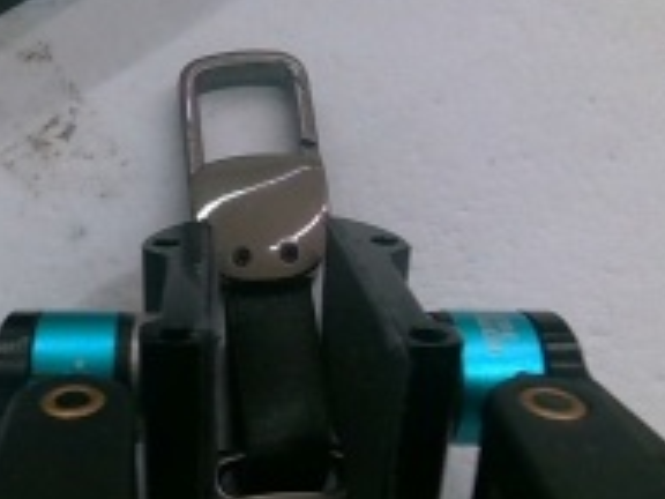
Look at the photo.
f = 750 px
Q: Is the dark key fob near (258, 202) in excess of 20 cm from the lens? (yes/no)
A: No
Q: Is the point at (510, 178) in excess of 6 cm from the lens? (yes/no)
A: Yes
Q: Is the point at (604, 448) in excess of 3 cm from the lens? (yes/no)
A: Yes
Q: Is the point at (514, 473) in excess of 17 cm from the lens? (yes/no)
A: No
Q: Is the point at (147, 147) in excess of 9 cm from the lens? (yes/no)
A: Yes
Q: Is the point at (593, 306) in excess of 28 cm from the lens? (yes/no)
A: No
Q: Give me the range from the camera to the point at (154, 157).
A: Roughly 12.2 cm.
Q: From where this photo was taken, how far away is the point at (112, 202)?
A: Maybe 11.8 cm.
